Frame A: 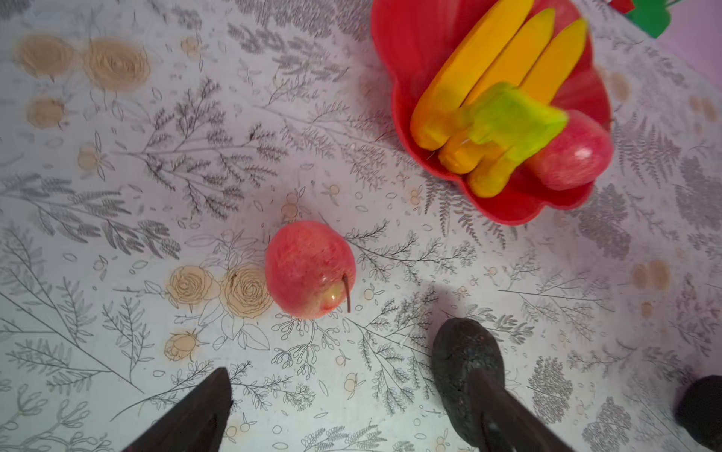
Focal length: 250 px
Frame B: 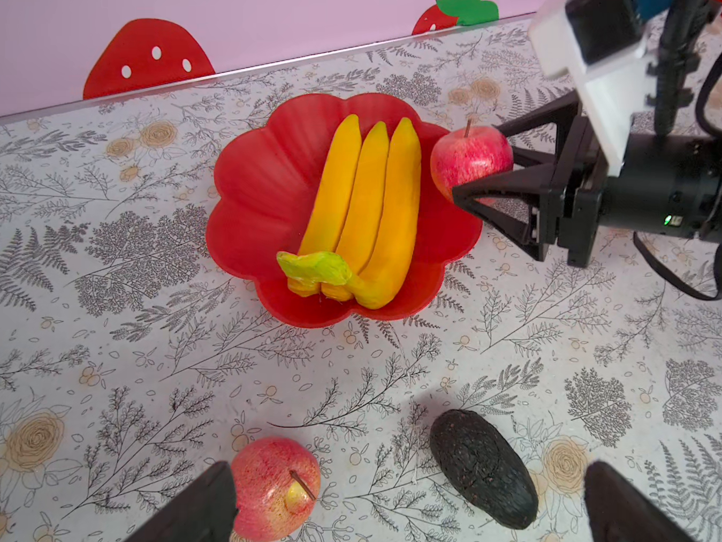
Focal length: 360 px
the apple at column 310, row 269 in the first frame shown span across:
0.059 metres
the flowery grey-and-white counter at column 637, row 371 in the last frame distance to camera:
0.340 metres
